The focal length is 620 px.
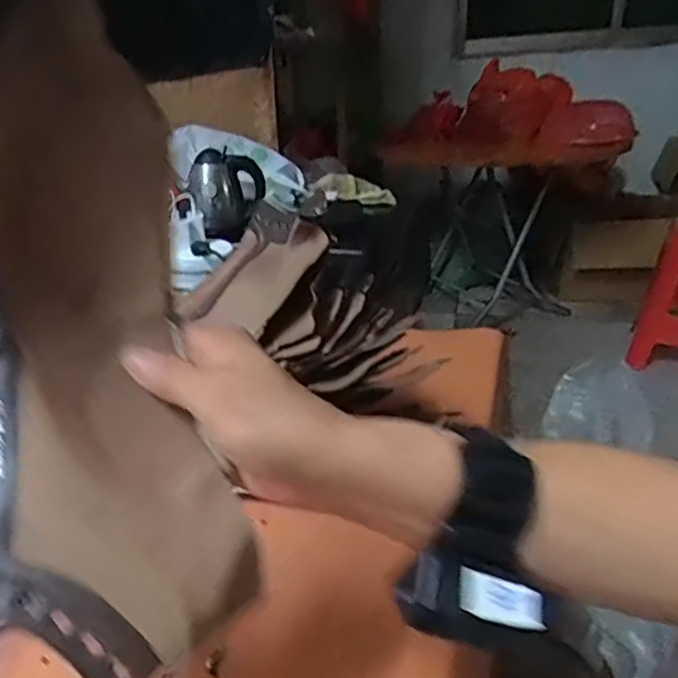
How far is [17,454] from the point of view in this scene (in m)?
0.258

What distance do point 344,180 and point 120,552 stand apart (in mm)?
1246

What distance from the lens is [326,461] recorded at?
10.55 inches

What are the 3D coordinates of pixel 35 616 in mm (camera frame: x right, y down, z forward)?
(-124, 114, 232)

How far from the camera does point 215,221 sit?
1.279 meters

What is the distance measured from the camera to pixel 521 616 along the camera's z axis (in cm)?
26.2

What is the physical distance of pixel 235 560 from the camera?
27.2 cm

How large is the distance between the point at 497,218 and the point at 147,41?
1062mm

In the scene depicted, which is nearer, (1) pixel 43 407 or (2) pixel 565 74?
(1) pixel 43 407

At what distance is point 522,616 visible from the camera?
0.261 metres

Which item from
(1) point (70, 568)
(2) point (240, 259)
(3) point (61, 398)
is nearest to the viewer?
(1) point (70, 568)

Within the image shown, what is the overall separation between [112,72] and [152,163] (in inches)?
1.53

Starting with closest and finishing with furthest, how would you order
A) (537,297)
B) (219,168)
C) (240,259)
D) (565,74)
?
(240,259), (219,168), (565,74), (537,297)

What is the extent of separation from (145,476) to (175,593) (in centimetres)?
5.4

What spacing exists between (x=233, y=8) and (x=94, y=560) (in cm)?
140.3

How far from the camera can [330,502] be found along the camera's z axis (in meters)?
0.283

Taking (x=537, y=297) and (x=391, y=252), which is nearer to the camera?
(x=391, y=252)

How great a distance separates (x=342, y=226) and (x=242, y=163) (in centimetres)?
23.6

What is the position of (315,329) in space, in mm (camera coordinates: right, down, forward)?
(-18, -6, 429)

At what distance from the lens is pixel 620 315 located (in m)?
1.958

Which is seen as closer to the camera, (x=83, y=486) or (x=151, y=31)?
(x=83, y=486)

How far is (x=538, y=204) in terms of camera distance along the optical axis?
1.688 m

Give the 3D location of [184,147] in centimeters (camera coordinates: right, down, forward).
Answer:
(-34.9, -42.0, 138.4)
